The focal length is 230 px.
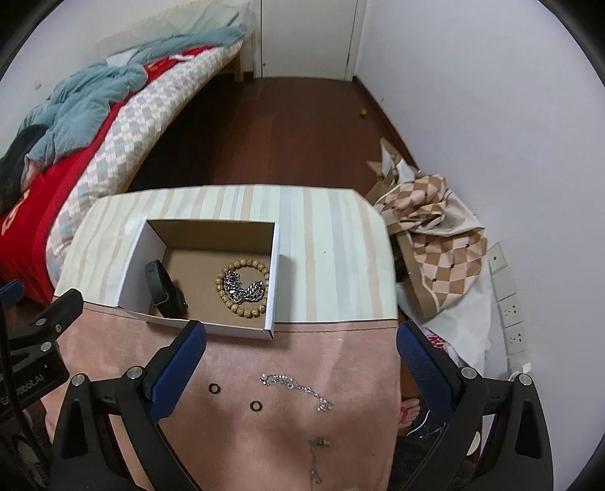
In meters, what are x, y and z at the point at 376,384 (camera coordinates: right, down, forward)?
(0.091, 0.155, 0.242)

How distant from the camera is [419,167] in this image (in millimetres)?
1005

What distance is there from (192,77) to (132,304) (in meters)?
1.032

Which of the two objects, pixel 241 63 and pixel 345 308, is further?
pixel 241 63

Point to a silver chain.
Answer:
[244,289]

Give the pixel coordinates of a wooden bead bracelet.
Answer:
(226, 297)

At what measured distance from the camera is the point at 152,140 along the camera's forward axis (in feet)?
1.727

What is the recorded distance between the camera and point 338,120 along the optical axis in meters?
1.316

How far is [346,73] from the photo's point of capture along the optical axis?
168.1 cm

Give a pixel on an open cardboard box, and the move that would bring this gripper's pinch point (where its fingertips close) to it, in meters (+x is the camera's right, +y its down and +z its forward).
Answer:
(132, 261), offset (-0.203, -0.031, 0.098)

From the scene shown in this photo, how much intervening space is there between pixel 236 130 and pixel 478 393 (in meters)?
1.466

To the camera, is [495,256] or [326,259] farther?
[495,256]

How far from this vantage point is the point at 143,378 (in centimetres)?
5.9

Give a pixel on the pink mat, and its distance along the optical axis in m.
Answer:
(265, 446), 0.200 m

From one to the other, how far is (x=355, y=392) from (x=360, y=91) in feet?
7.162

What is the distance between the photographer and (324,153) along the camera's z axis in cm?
112.0

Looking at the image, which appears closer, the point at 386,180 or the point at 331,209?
the point at 331,209

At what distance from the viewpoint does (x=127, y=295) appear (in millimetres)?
217

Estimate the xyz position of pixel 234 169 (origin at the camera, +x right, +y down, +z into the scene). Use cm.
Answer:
(-31.8, -41.6, 102.6)

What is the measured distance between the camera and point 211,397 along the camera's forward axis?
0.223 m

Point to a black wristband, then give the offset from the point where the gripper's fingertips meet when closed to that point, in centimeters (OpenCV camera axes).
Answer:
(165, 291), offset (-15.6, 0.3, 10.3)

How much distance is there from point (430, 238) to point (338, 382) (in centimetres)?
58.7

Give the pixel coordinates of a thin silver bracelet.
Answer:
(299, 387)
